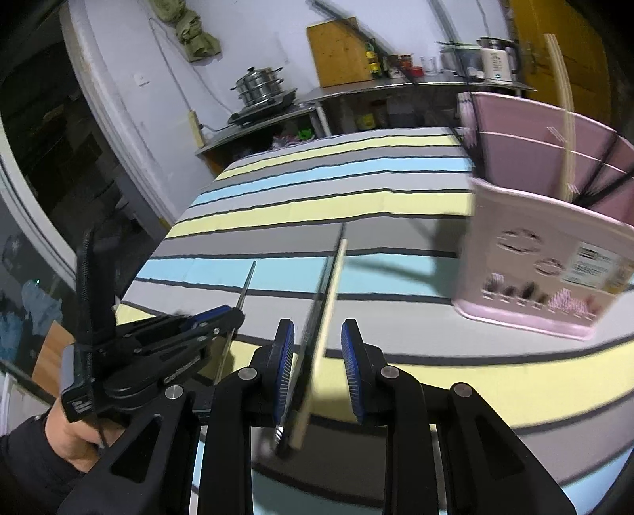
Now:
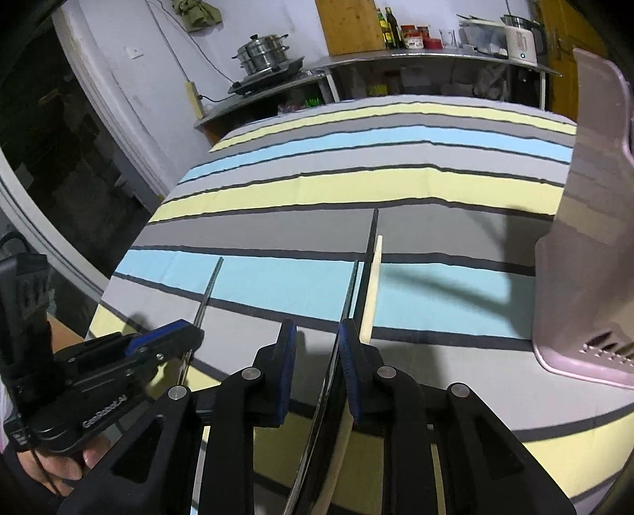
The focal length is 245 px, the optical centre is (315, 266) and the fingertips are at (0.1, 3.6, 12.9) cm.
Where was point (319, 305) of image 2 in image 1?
[302, 284]
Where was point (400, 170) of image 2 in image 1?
[364, 194]
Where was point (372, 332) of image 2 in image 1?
[336, 297]
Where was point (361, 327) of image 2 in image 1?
[329, 294]
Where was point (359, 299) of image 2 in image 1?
[328, 279]
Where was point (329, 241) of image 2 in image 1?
[310, 245]
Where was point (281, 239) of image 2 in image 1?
[277, 245]
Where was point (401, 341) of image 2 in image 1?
[355, 300]
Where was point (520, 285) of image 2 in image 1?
[443, 264]
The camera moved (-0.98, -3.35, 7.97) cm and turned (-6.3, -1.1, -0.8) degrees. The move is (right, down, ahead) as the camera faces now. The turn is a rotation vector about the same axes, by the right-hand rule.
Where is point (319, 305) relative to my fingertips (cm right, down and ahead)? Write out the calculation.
In image 1: (302, 284)
Lens distortion: small
Without the rotation = (302, 284) rotated by (6.3, 1.1, 0.8) degrees = (307, 257)
Shift in y = 257 - 305 = -48 px
Pixels from centre = 257 - 266 = -9 px
Depth = (focal length · move down - pixels from centre · move ahead) / shift = (245 · (-3.35) - (-9) · 7.97) / (-48) = (-820.75 - (-71.73)) / (-48) = -749.02 / (-48) = 15.6 cm
Right of the camera = (x - centre x) · depth / focal length = (319 - 315) · 15.6 / 245 = 0.3 cm
Down from the camera = (y - centre y) · depth / focal length = (305 - 266) · 15.6 / 245 = 2.5 cm
From the fingertips = (right, down, depth) - fingertips = (0.3, 2.5, 15.6) - (0.1, 3.6, 12.9) = (0.2, -1.1, 2.7) cm
Between the fingers? no
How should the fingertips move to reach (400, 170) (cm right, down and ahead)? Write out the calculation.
In image 1: (364, 194)
Lens distortion: too large to triangulate
Depth by eye ≈ 20.4 cm
Right of the camera ≈ 7.9 cm
Down from the camera ≈ -8.9 cm
From the fingertips = (right, down, depth) - fingertips = (7.9, -8.9, 20.4) - (0.1, 3.6, 12.9) = (7.8, -12.5, 7.5) cm
Between the fingers? no
